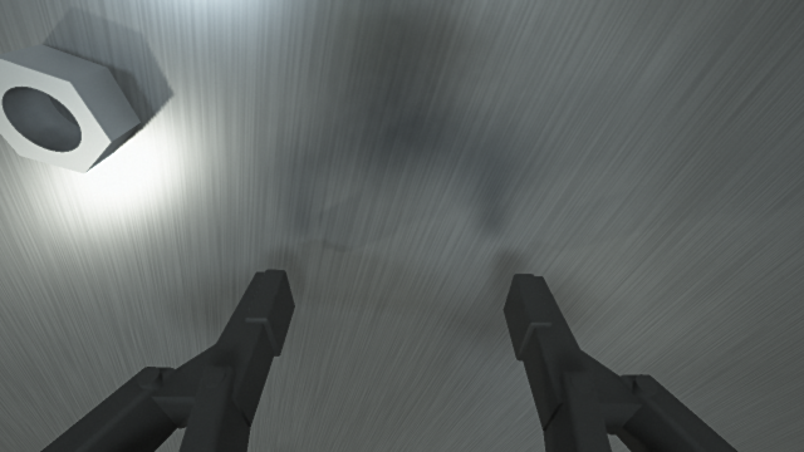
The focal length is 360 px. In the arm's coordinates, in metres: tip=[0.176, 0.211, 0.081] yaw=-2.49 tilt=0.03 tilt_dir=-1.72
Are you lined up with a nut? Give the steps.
Nut: pixel (43, 121)
Where the gripper would land: (399, 251)
Offset right in the picture ≈ -0.096 m
Offset up in the picture ≈ 0.051 m
Picture right, in the arm's axes = (cos(yaw), sin(yaw)) = (cos(-2.49), sin(-2.49)) = (-0.795, -0.606)
Picture up, in the arm's axes = (-sin(yaw), cos(yaw)) = (0.606, -0.795)
Move = offset right × picture right + offset up × picture up = -0.096 × (-0.795, -0.606) + 0.051 × (0.606, -0.795) = (0.107, 0.018) m
New position = tip + move = (0.176, 0.211) + (0.107, 0.018) = (0.283, 0.229) m
Length of the move = √(0.107² + 0.018²) = 0.109 m
Lined up (within 0.02 m)? 0.109 ≥ 0.02, so no
